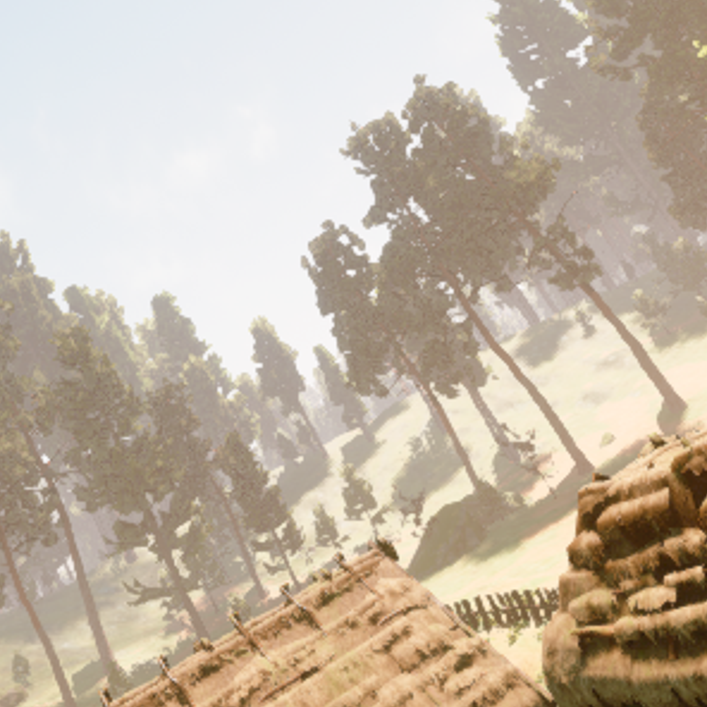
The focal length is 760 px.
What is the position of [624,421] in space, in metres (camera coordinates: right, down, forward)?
(24.19, 5.69, 77.10)

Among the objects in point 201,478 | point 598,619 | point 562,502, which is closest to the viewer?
point 598,619

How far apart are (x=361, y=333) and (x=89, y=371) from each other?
26.4m

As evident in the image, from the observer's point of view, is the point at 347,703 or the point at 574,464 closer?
the point at 347,703

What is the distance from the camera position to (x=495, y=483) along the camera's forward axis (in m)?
82.9

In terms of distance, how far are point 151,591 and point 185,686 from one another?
5246cm

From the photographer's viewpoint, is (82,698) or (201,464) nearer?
(82,698)

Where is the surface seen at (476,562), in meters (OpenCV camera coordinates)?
(7.62, 13.67, 55.47)

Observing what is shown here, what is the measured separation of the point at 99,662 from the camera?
78.3m

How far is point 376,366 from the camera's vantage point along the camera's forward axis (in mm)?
71821

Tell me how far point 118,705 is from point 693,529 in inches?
567

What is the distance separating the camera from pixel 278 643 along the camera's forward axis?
21888 millimetres

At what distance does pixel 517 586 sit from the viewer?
38.8 meters

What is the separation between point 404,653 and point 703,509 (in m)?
9.57

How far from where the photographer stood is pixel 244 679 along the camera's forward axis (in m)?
20.8

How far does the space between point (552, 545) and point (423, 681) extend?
97.6ft

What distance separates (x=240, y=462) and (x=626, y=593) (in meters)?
60.6

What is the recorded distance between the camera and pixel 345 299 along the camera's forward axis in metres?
72.2

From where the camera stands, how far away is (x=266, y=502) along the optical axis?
243 feet

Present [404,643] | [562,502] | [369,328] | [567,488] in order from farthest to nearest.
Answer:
[369,328] → [567,488] → [562,502] → [404,643]

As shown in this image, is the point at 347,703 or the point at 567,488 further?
the point at 567,488

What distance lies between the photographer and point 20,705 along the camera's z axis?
71.5 m

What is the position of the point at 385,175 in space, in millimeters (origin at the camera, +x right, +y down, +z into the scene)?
(2517, -16812, 70943)
